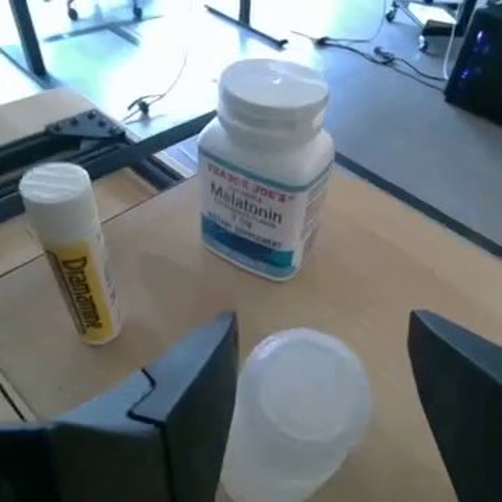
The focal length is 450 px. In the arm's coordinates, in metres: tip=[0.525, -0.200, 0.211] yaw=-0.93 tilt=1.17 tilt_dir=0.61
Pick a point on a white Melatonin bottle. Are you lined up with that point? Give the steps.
White Melatonin bottle: at (267, 166)
Spot straight below the gripper: (330, 335)
Gap right in the image ≈ -0.018 m
Gap up in the image ≈ 0.072 m
Image right, in the arm's axes = (cos(yaw), sin(yaw)) = (cos(-0.93), sin(-0.93)) = (0.598, -0.802)
Image up, in the arm's axes = (-sin(yaw), cos(yaw)) = (0.802, 0.598)
Move = gap right × image right + gap up × image up = -0.018 × (0.598, -0.802) + 0.072 × (0.802, 0.598) = (0.047, 0.057) m
New position = tip + move = (0.525, -0.200) + (0.047, 0.057) = (0.572, -0.143) m
Length of the move = √(0.047² + 0.057²) = 0.074 m
Lined up (within 0.02 m)? 0.074 ≥ 0.02, so no
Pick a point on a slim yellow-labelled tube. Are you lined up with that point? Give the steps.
Slim yellow-labelled tube: at (78, 265)
Spot straight below the gripper: (330, 335)
Gap right in the image ≈ -0.075 m
Gap up in the image ≈ 0.033 m
Image right, in the arm's axes = (cos(yaw), sin(yaw)) = (cos(-0.93), sin(-0.93)) = (0.598, -0.802)
Image up, in the arm's axes = (-sin(yaw), cos(yaw)) = (0.802, 0.598)
Move = gap right × image right + gap up × image up = -0.075 × (0.598, -0.802) + 0.033 × (0.802, 0.598) = (-0.018, 0.080) m
New position = tip + move = (0.525, -0.200) + (-0.018, 0.080) = (0.507, -0.120) m
Length of the move = √((-0.018)² + 0.080²) = 0.082 m
Lined up (within 0.02 m)? 0.082 ≥ 0.02, so no
